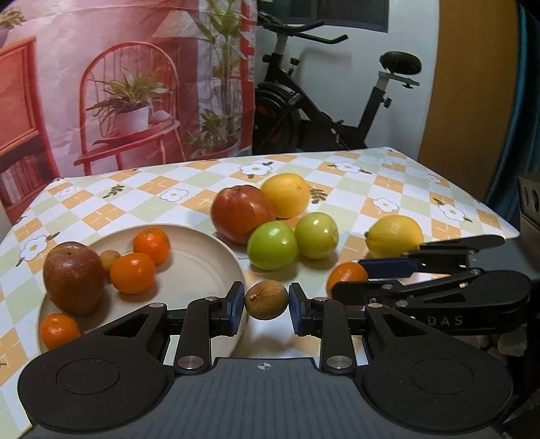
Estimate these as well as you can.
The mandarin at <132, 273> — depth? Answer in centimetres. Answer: 19.3 centimetres
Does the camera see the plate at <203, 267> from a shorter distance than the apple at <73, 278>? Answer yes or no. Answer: no
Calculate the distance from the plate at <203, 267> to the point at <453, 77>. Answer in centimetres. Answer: 93.1 centimetres
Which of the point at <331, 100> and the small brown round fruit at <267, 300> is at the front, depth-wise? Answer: the small brown round fruit at <267, 300>
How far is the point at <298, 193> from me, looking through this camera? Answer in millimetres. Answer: 288 millimetres
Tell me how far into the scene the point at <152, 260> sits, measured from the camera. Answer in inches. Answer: 8.3 inches
